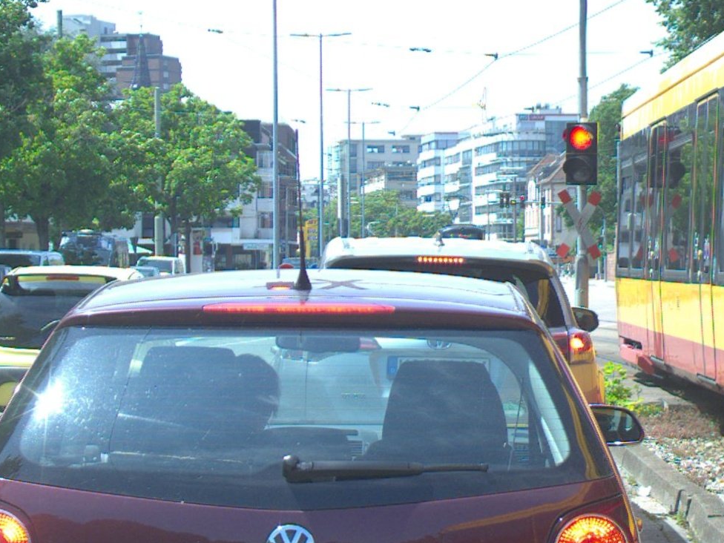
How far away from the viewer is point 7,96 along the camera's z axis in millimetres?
71854

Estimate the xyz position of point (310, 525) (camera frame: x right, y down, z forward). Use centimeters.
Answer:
(-11, 51, 519)

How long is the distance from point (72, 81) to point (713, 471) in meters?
58.4

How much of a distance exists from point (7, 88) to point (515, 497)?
67882 millimetres

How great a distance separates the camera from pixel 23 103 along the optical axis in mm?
70459

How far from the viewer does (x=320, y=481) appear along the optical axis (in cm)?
566

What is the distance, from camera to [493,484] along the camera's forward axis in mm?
6431

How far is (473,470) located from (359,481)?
0.26 metres

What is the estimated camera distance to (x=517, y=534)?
5.19 m

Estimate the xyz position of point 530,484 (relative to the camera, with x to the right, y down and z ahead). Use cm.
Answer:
(42, 53, 639)

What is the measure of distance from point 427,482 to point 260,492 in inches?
30.0

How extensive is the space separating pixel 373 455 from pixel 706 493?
34.4 feet

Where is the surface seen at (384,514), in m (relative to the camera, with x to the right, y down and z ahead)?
(0.05, 0.49, 5.20)

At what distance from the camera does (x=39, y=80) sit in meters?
73.1

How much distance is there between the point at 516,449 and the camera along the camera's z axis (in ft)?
17.8

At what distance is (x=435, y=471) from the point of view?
561 centimetres

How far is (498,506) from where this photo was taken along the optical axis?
5215 millimetres

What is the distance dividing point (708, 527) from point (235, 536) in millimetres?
10079
